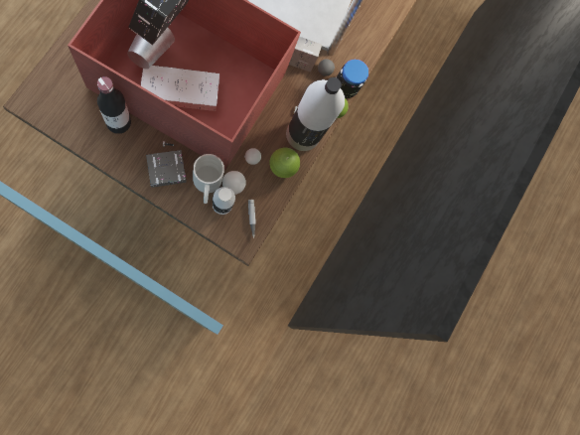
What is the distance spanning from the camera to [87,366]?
1.93 meters

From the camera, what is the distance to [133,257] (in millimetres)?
2025

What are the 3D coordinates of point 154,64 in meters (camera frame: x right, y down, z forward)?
(-0.341, -0.387, 1.391)

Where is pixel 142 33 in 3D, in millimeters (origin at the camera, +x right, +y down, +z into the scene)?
(-323, -404, 1206)

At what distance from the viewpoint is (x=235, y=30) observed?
1.36 meters

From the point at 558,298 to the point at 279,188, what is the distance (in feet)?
4.76

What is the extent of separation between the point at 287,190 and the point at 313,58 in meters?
0.33

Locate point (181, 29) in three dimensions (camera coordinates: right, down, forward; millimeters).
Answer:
(-279, -483, 1419)

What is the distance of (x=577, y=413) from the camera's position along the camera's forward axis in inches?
87.08

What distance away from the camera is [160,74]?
4.434 feet

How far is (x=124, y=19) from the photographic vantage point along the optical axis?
133.2 centimetres

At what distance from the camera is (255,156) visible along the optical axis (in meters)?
1.36

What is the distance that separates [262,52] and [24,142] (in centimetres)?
112.6

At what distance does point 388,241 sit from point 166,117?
624 mm

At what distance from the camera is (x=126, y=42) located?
1.39 m

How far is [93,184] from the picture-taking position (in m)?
2.05
